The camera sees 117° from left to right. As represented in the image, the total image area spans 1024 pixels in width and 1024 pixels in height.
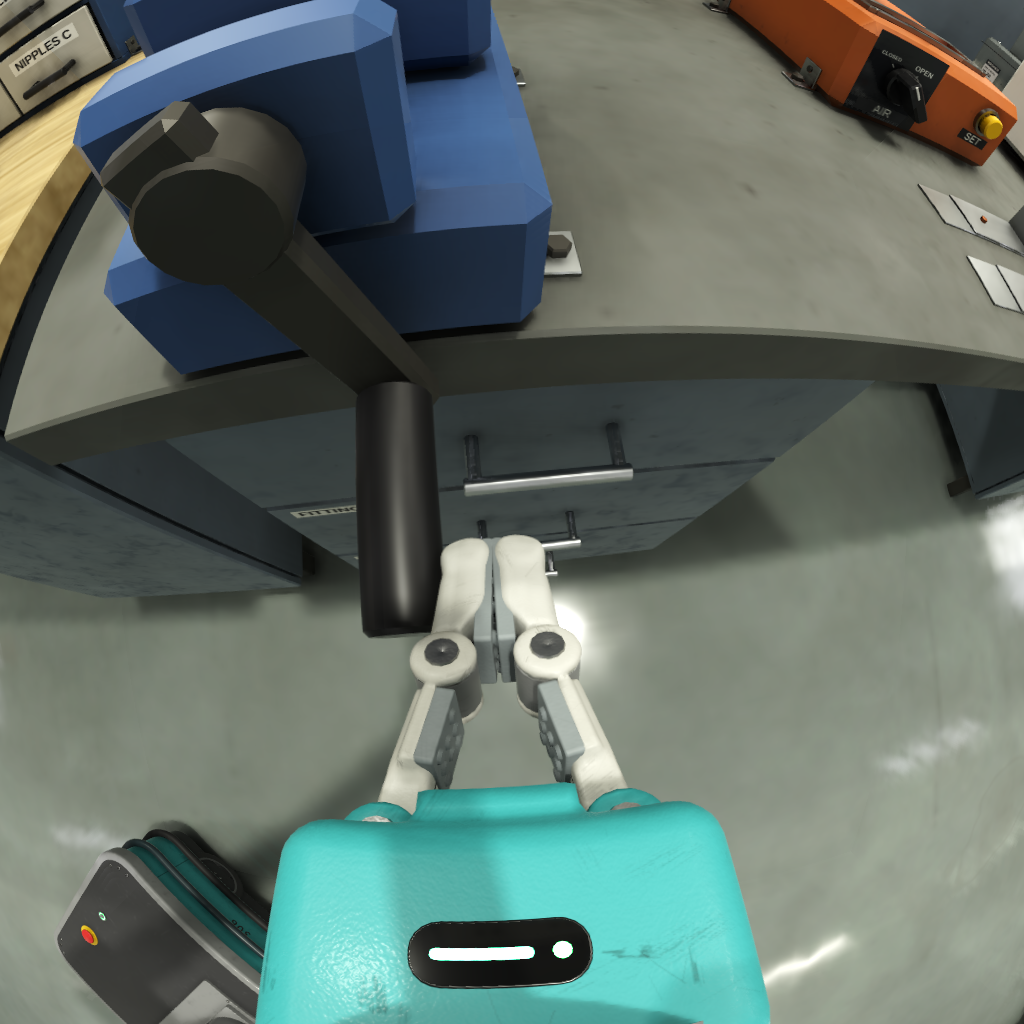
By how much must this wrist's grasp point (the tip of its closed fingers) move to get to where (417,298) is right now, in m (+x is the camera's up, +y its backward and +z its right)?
(0.082, -0.021, -0.024)

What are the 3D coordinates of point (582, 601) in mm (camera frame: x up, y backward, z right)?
(-179, -985, 141)

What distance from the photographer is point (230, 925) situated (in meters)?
0.611

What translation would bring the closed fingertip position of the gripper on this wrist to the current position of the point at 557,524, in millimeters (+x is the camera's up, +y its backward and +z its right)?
(3, -502, 60)

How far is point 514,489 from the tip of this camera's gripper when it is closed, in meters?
0.215

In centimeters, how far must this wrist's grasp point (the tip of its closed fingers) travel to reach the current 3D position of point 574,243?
13.8

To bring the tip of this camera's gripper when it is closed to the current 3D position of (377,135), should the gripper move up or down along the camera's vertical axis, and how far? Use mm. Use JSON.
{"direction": "up", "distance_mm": 91}

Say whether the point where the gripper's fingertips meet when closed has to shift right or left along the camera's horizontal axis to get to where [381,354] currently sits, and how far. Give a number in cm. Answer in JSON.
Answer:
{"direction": "left", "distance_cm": 2.8}

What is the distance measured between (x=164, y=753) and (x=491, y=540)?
120.3 centimetres

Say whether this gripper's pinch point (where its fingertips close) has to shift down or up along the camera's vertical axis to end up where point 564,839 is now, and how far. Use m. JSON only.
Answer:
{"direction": "down", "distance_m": 0.019}

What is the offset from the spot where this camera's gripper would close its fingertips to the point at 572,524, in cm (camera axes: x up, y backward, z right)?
(0.4, -44.0, 7.2)

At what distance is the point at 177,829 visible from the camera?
2.648ft

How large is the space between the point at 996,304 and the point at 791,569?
3.021 ft

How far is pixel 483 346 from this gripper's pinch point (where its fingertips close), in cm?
9.2

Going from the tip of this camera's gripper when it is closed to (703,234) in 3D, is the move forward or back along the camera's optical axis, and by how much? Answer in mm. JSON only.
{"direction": "forward", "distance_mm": 66}

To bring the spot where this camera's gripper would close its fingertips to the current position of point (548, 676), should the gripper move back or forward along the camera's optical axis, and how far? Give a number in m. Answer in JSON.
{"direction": "back", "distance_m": 0.032}

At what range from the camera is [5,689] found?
2.786 feet

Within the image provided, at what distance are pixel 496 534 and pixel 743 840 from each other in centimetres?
88.5

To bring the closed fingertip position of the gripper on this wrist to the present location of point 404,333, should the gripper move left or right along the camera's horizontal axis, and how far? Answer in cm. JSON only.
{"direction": "left", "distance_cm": 3.3}

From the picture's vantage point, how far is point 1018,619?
3.211 feet
